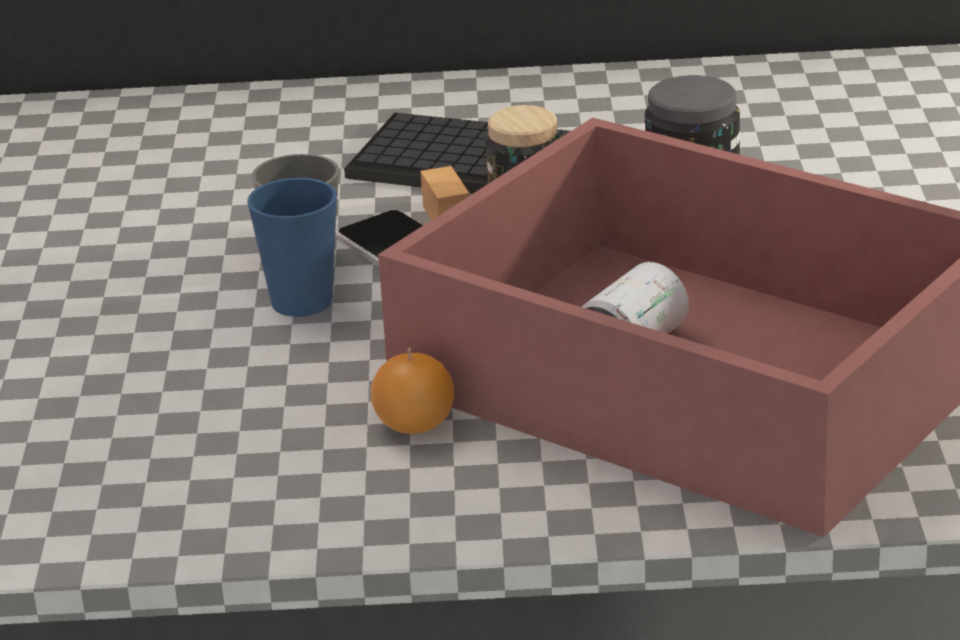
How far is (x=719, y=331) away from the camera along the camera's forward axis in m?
1.956

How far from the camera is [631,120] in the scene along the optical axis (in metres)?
2.336

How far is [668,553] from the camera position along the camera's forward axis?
1.687m

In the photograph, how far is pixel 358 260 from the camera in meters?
2.103

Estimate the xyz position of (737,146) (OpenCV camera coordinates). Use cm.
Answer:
(22.5, -15.2, 206.3)

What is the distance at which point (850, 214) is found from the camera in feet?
6.296

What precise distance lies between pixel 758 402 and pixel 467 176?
0.603 m

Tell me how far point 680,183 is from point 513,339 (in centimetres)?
28.8

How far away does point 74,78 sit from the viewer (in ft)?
8.120

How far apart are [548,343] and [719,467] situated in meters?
0.162

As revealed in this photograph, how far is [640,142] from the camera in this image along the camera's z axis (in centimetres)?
202.0

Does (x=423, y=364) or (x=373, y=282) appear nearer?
(x=423, y=364)

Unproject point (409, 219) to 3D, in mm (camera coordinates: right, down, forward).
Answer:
(-64, -92, 2151)

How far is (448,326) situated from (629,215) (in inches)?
11.40

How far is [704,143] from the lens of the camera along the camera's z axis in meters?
2.036

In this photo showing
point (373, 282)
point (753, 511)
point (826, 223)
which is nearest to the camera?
point (753, 511)

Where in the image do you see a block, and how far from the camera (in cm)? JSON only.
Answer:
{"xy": [441, 190], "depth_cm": 213.5}

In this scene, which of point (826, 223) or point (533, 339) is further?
point (826, 223)
